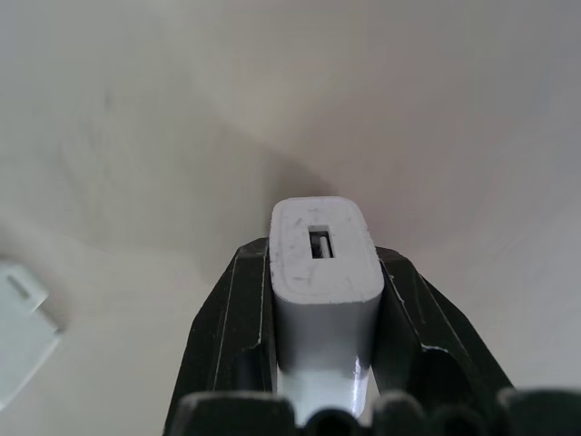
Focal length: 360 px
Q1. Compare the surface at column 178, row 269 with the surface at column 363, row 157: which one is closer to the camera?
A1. the surface at column 363, row 157

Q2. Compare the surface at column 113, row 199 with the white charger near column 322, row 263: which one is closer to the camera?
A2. the white charger near column 322, row 263

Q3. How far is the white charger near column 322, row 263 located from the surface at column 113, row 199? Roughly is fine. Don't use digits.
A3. seven centimetres

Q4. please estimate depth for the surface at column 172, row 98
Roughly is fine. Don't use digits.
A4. nine centimetres

